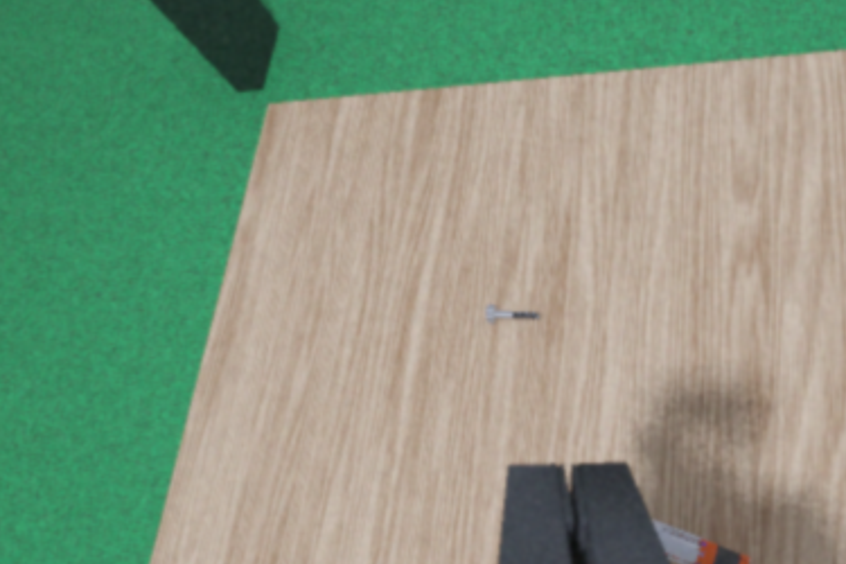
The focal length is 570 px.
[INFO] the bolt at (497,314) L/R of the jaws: left
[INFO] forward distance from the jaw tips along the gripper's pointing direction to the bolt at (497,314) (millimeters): 296
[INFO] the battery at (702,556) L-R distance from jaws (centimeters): right by 10.2
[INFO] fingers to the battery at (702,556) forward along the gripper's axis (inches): 6.1
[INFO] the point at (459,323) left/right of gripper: left
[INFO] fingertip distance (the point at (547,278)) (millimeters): 324
